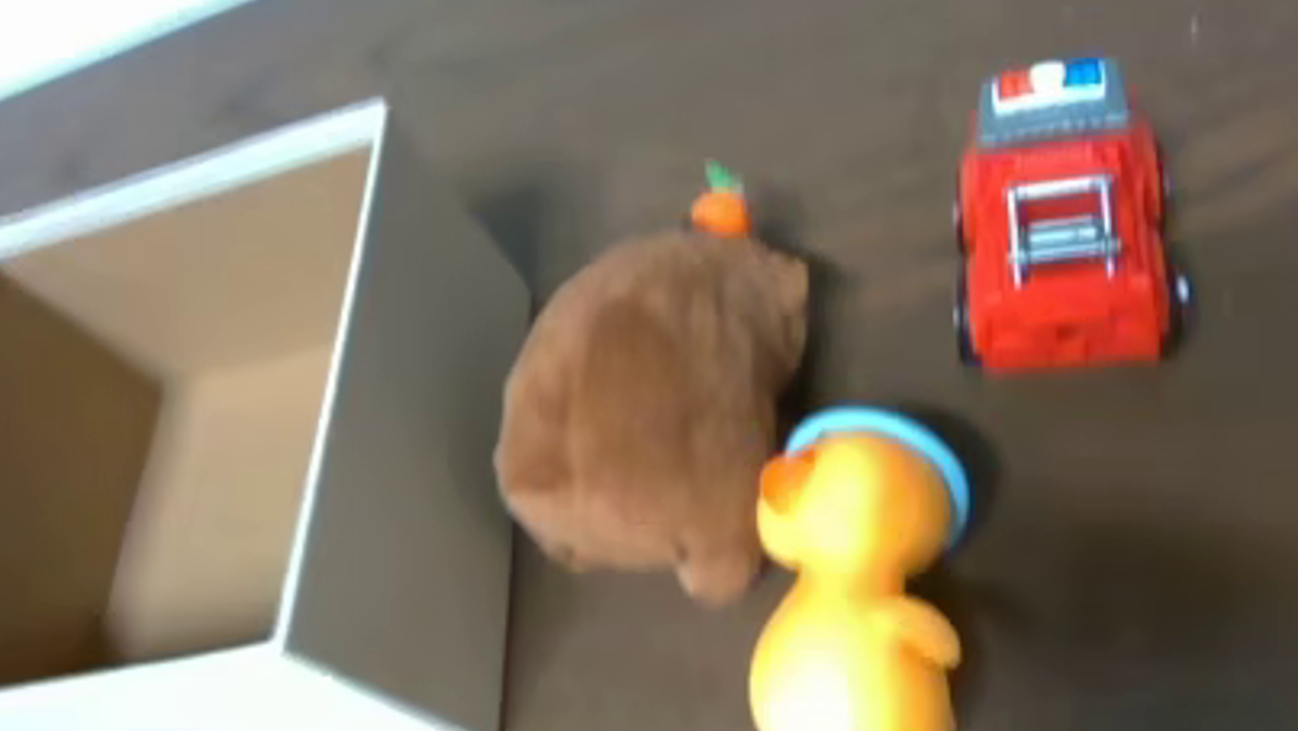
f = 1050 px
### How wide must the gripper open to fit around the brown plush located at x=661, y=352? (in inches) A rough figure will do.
roughly 3 in

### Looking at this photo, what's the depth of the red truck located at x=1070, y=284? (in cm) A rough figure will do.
roughly 28 cm

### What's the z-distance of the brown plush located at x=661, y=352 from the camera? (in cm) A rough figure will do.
roughly 28 cm

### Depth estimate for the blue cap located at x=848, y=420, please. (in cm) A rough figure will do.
roughly 29 cm

